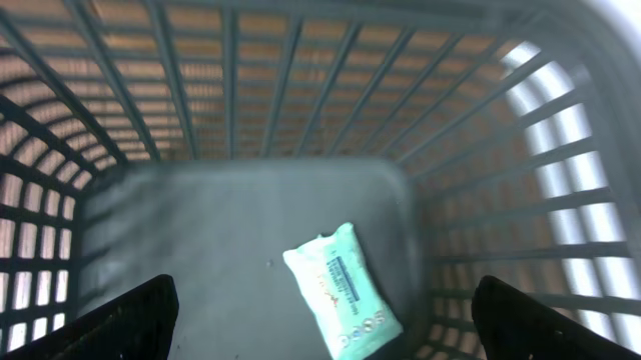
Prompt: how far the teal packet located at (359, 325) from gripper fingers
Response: about 10.4 in

